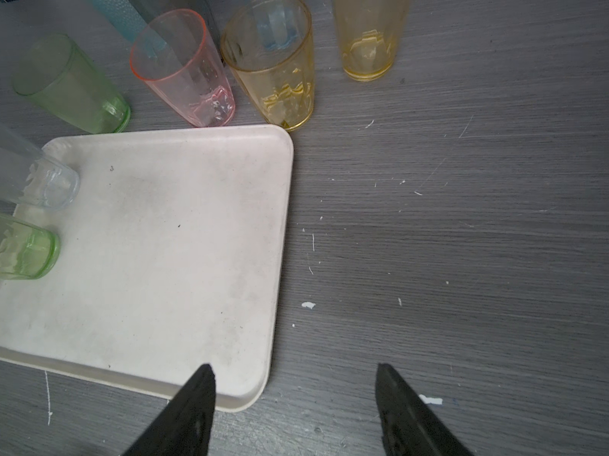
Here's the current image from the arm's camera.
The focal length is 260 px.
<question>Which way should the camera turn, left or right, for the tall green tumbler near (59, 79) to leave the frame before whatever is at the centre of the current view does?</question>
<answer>right</answer>
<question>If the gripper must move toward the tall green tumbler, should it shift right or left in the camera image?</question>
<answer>left</answer>
